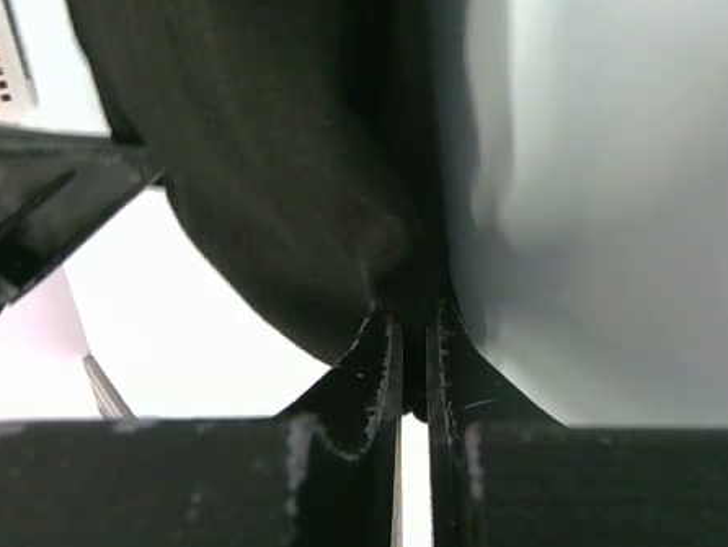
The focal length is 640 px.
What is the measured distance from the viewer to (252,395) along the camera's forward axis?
1.069ft

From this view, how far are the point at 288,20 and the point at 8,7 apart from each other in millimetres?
457

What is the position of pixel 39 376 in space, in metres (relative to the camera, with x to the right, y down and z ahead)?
(-0.395, 0.125, 0.819)

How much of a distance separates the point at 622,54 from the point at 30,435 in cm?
9.7

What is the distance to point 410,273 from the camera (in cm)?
14.7

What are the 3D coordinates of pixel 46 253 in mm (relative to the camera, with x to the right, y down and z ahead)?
(-138, -9, 290)

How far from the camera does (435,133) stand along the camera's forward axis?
14.2 centimetres

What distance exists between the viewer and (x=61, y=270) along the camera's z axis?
2.592 feet

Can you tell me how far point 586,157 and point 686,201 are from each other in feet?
0.066

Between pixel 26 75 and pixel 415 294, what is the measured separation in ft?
1.641

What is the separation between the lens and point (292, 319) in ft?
0.716

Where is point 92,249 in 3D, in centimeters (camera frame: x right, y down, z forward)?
(-22.1, -2.1, 54.0)

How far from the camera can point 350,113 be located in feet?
0.485

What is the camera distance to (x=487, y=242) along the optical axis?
0.140 meters

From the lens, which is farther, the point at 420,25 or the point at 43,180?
the point at 43,180

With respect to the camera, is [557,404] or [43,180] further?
[43,180]

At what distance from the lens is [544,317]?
13.3 centimetres

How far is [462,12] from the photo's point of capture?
4.90 inches

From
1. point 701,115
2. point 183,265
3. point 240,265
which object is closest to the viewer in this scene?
point 701,115

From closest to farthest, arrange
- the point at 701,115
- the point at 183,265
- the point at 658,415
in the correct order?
the point at 701,115 → the point at 658,415 → the point at 183,265

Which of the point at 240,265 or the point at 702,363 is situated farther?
the point at 240,265

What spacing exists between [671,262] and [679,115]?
0.025 meters

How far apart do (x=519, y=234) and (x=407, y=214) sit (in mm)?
28
